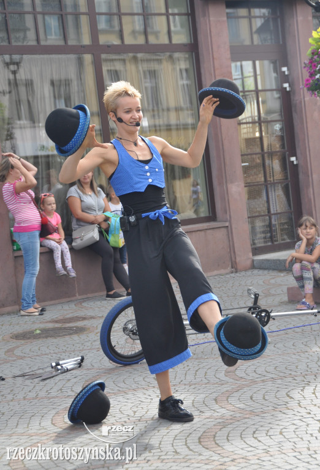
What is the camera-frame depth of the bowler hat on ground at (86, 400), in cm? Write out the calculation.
Edges: (93, 381), (93, 424)
Real size across the line of sight: about 25.3 cm
Apparent size = 424 - 381 = 43 px
Focal length: about 670 px
Distance = focal length * real size / apparent size = 670 * 25.3 / 43 = 394.2 cm
